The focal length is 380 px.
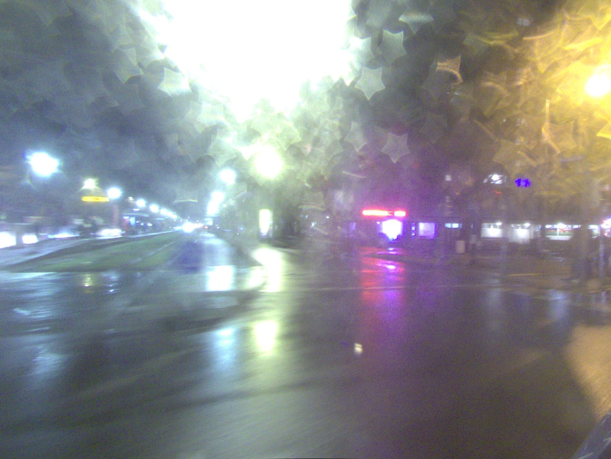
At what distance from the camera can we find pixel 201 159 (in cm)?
7671

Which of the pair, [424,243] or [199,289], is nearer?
[199,289]

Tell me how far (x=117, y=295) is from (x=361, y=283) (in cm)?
615

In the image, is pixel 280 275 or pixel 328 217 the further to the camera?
pixel 328 217

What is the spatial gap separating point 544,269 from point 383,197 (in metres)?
32.2

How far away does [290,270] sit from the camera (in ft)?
45.2

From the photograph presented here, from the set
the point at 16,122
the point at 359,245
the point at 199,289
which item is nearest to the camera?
the point at 199,289

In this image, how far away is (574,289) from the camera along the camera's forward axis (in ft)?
34.1

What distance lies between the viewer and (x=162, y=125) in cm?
616

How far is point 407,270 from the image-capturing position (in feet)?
49.0

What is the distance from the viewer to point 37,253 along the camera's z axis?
16.9 meters

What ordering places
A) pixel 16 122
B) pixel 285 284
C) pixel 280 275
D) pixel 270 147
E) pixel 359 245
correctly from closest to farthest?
pixel 285 284, pixel 280 275, pixel 359 245, pixel 16 122, pixel 270 147

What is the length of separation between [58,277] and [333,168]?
5232 centimetres

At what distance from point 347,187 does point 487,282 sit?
143 feet

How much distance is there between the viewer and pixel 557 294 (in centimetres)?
941

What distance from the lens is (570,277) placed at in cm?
1304

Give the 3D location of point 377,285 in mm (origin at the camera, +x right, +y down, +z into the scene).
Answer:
(1998, 1482, 10401)

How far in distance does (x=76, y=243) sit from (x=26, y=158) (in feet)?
93.5

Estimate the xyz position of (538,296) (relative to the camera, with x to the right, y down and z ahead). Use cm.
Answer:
(562, 154, 899)

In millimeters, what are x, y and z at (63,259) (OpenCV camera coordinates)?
(-10272, 1219, 16424)

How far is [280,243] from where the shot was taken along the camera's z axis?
131 feet

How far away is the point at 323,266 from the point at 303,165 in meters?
45.3

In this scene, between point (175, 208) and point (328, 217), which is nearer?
point (175, 208)
